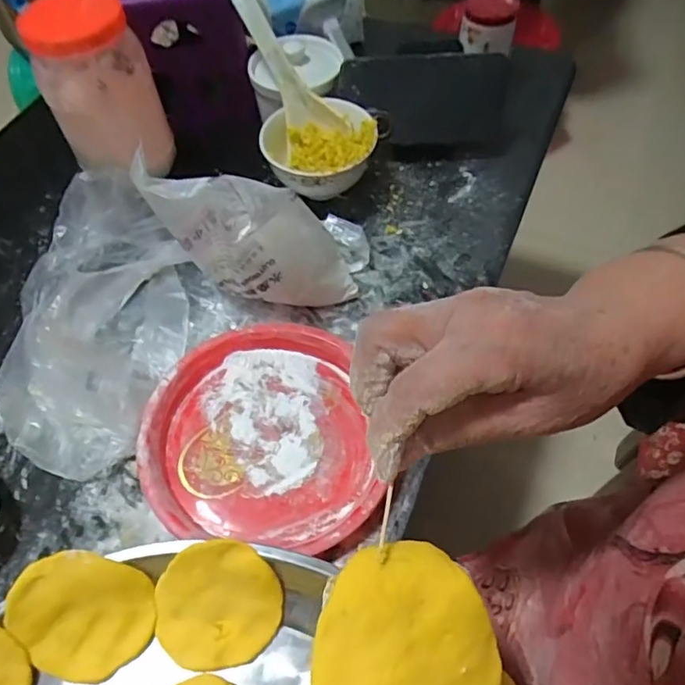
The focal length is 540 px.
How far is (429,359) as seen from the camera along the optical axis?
0.680 feet

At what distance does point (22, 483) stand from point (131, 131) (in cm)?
34.9

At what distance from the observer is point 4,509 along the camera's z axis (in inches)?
15.65

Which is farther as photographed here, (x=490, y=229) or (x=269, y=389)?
(x=490, y=229)

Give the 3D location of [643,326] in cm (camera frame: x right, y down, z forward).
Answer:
(12.1, -0.6, 22.3)

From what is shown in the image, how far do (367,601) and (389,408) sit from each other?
0.08 m

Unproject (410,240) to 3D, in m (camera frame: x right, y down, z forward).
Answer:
(0.067, -0.099, 0.547)

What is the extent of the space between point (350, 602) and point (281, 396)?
24.6cm

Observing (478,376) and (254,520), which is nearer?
(478,376)

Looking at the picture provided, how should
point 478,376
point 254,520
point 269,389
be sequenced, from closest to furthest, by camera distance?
point 478,376 < point 254,520 < point 269,389

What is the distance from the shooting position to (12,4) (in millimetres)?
1130

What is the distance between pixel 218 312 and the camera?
0.50 metres

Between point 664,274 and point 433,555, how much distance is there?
158mm

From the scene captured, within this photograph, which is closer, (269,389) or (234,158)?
(269,389)

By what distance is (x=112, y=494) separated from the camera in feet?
1.32

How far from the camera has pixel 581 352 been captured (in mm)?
210

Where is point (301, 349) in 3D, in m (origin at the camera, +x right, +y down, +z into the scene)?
(-0.035, 0.007, 0.463)

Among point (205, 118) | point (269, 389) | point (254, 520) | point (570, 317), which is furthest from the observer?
point (205, 118)

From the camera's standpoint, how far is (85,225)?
18.84 inches

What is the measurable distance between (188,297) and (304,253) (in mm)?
124

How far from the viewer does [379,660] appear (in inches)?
7.93

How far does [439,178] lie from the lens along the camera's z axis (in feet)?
1.97

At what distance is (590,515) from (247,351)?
303 mm
